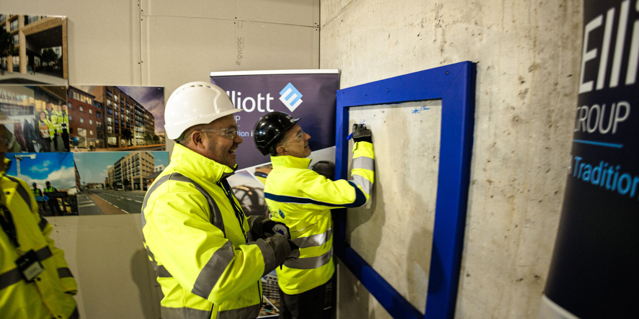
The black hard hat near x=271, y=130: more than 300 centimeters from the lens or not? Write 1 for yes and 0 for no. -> 0
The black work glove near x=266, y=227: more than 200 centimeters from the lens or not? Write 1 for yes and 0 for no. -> 0
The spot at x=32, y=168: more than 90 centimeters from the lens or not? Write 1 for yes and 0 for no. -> 1
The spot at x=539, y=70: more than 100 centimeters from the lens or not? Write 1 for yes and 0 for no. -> 0
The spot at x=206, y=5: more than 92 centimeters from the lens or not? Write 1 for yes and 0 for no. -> 1
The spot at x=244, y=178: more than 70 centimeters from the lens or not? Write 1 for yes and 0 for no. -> 1
